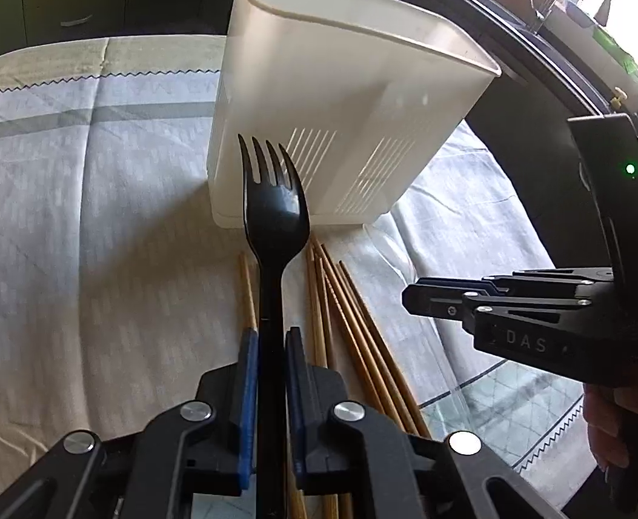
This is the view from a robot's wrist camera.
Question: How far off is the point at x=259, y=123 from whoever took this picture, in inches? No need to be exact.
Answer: Approximately 7 inches.

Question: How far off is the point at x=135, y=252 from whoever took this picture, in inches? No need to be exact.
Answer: Approximately 8 inches.

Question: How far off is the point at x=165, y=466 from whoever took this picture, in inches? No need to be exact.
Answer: Approximately 2 inches.

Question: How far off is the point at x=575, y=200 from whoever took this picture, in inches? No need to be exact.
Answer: Approximately 29 inches.

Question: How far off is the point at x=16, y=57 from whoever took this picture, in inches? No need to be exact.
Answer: Approximately 10 inches.

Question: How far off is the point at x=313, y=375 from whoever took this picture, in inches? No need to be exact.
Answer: Approximately 4 inches.

